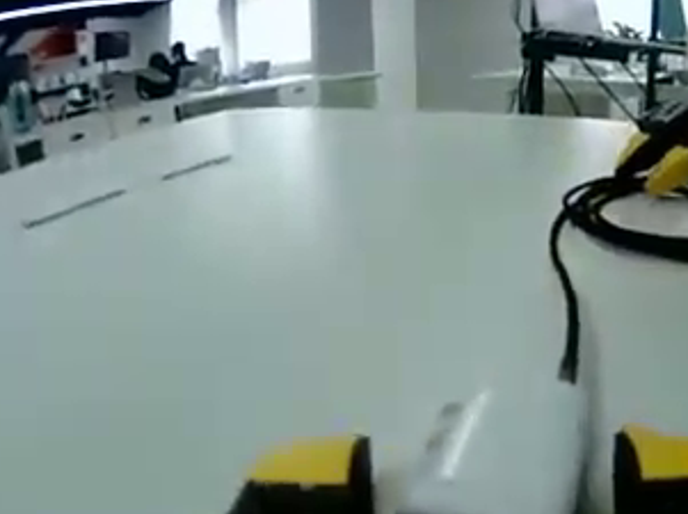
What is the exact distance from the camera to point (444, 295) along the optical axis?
228 millimetres

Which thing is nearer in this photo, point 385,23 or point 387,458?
point 387,458

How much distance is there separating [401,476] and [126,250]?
0.936ft

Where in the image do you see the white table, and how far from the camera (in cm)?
(156, 332), 22.6 cm

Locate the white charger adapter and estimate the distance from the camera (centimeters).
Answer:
(499, 487), 8.8 centimeters

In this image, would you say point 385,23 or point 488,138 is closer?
point 488,138

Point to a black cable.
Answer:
(570, 318)

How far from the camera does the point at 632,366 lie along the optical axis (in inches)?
6.05

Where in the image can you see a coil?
[659,225]

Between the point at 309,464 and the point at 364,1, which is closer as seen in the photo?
the point at 309,464

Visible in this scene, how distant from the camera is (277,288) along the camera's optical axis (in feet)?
0.843

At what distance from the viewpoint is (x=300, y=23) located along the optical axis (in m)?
5.315

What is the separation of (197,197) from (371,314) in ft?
0.970

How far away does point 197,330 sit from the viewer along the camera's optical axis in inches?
8.85

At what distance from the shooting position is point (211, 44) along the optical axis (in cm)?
603.9

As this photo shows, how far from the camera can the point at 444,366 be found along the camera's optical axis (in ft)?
0.581

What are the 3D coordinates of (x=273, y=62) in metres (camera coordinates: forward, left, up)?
(5.673, 0.992, 2.357)

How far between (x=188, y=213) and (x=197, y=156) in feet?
0.961

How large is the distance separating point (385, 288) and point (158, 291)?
134mm

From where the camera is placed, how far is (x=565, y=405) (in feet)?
0.347

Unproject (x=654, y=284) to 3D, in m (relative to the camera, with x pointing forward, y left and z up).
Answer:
(0.203, -0.152, -0.016)
